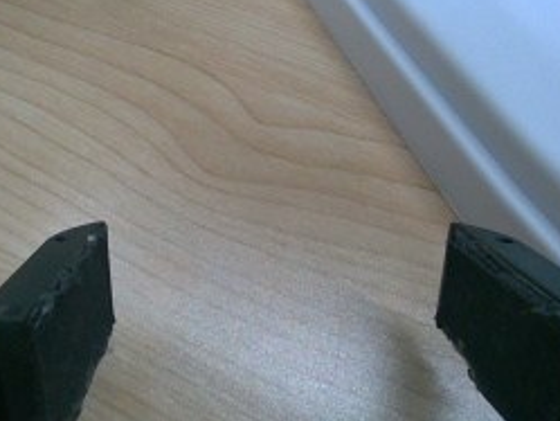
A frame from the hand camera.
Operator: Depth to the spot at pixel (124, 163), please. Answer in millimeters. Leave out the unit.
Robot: 142
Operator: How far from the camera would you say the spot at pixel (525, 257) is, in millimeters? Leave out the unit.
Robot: 84
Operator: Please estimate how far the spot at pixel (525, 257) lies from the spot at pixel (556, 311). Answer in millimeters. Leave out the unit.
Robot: 16
